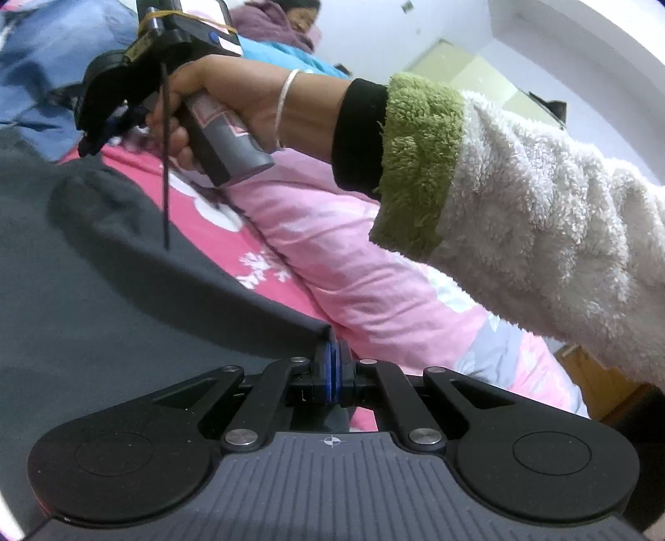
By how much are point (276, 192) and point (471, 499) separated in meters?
0.47

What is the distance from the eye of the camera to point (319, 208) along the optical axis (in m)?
0.46

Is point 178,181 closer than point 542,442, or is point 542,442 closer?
point 542,442

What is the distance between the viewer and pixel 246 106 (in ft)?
0.53

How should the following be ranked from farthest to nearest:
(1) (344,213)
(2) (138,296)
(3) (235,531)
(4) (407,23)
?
1. (4) (407,23)
2. (1) (344,213)
3. (2) (138,296)
4. (3) (235,531)

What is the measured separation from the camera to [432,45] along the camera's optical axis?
6.738ft

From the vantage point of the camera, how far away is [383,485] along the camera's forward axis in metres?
0.05

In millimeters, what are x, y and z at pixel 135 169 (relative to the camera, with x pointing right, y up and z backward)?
(-314, 165, -396)

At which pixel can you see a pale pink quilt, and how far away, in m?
[353, 249], 0.444 m

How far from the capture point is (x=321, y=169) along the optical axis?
46.1 cm

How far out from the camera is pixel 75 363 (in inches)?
6.74

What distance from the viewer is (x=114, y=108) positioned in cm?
15.9

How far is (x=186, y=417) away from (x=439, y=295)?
0.42m

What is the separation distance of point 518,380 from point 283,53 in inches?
32.45

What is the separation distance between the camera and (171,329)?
0.27 m

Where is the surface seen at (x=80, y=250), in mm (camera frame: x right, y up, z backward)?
(-243, 23, -221)

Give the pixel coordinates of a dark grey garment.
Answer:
(104,291)

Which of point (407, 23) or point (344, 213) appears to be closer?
point (344, 213)

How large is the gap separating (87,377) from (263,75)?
0.24 meters
